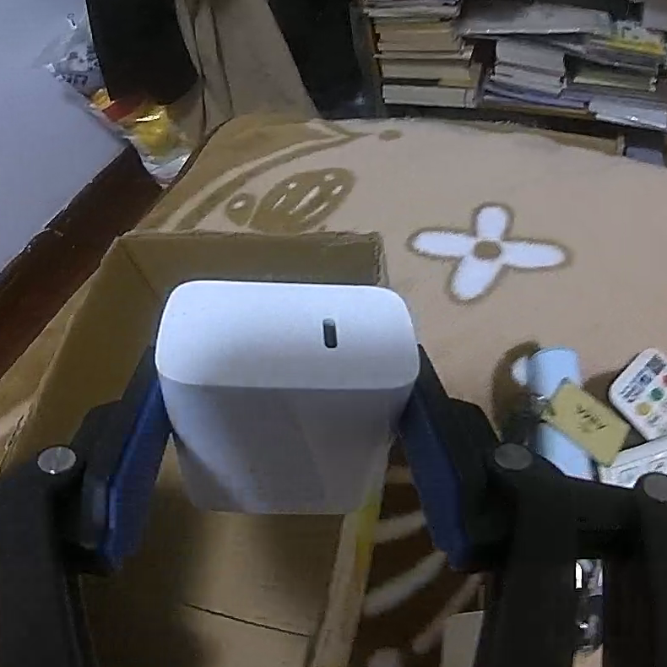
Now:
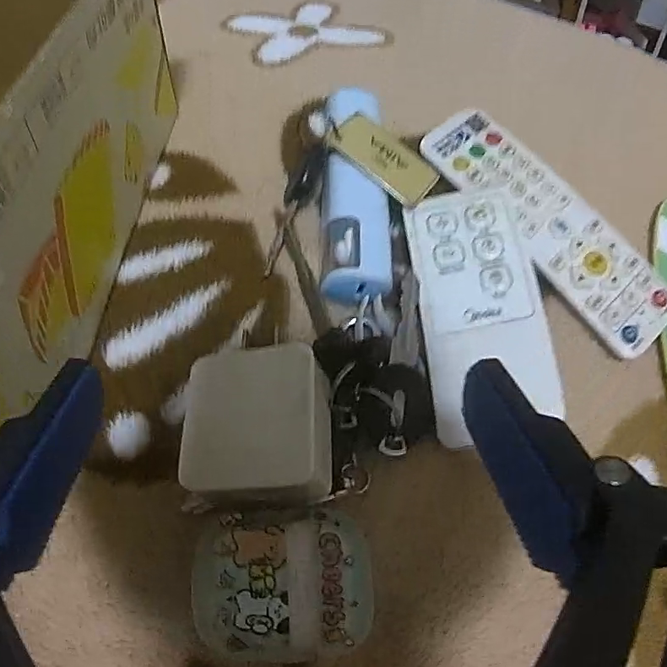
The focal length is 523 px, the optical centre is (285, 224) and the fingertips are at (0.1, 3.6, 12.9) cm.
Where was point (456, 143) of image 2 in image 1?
[639, 388]
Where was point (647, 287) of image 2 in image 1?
out of view
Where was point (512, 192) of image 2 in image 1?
out of view
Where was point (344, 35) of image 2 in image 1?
[526, 253]
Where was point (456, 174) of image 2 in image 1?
[639, 419]
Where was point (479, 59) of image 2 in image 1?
[648, 265]
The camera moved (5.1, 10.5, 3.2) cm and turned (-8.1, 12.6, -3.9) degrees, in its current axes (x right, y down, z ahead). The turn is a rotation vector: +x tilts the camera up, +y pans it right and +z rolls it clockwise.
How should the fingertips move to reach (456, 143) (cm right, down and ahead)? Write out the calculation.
Match in image 1: (639, 388)
Lens distortion: too large to triangulate
Estimated depth: about 24.3 cm
Right of the camera: about 8.3 cm
Down from the camera: about -3.9 cm
Offset = (right, down, depth) - fingertips = (8.3, -3.9, 24.3) - (0.1, 3.6, 12.9) = (8.2, -7.5, 11.4) cm
Between the fingers? no
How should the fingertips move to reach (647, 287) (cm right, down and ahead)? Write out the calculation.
Match in image 1: out of view, so can't triangulate
Estimated depth: about 18.3 cm
Right of the camera: about 15.5 cm
Down from the camera: about 2.7 cm
Offset = (right, down, depth) - fingertips = (15.5, 2.7, 18.3) - (0.1, 3.6, 12.9) = (15.4, -0.9, 5.4) cm
Between the fingers? no
